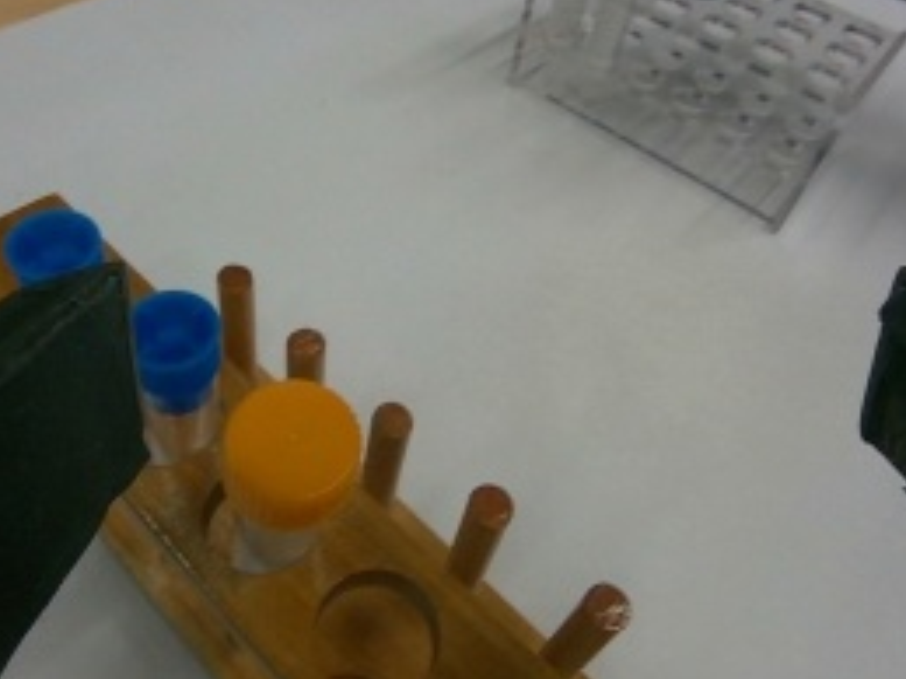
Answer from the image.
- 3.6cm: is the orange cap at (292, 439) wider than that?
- nope
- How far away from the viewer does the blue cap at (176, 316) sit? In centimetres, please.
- As far as I can tell, the blue cap at (176, 316) is 13.1cm from the camera.
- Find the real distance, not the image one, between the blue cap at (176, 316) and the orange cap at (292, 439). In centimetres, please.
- The distance separating the blue cap at (176, 316) and the orange cap at (292, 439) is roughly 3.3cm.
